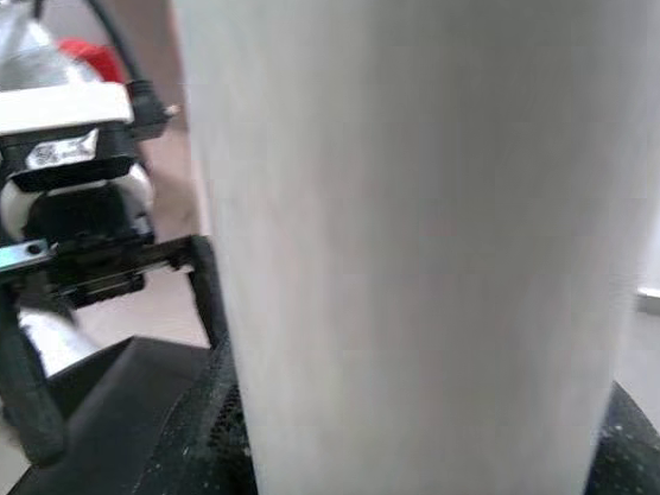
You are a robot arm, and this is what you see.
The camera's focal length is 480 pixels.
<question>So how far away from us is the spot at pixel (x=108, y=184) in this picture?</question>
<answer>0.203 meters</answer>
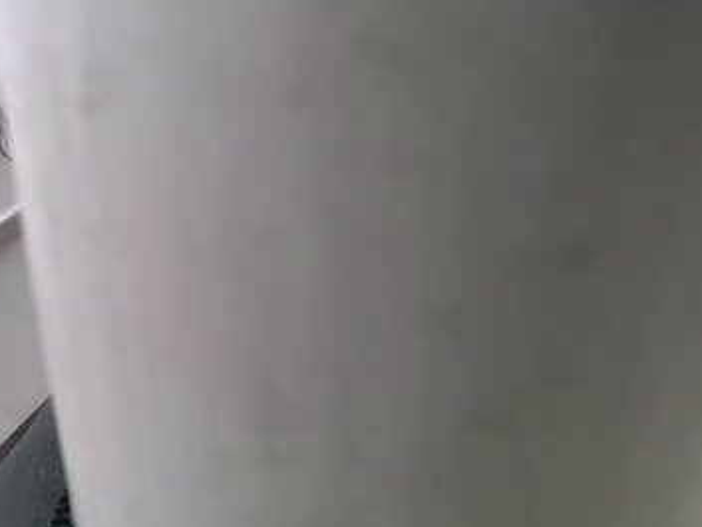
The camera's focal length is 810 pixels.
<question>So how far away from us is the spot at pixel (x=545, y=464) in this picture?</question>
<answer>0.052 meters</answer>
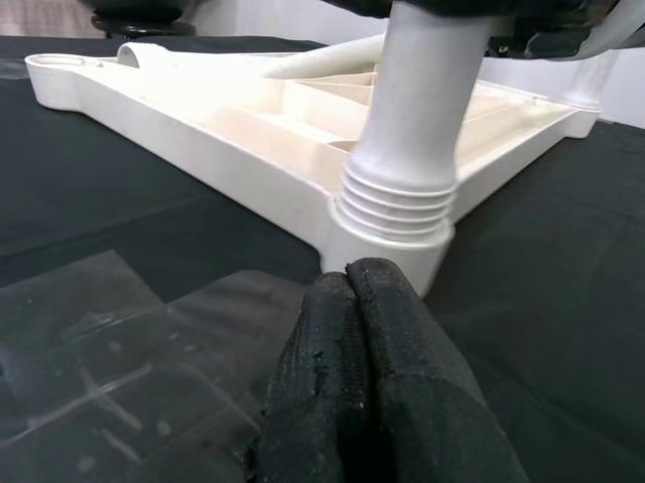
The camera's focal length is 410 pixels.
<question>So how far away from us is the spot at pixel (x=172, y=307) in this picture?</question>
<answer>0.154 meters</answer>
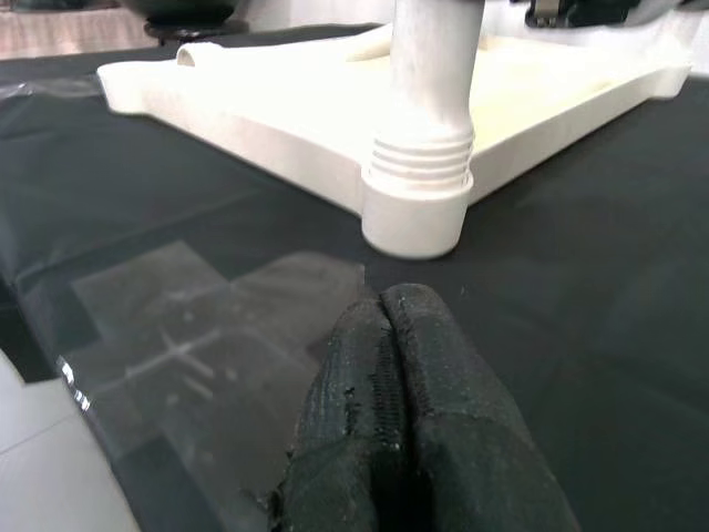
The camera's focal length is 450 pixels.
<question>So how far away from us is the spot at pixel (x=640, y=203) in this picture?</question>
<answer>0.271 meters</answer>
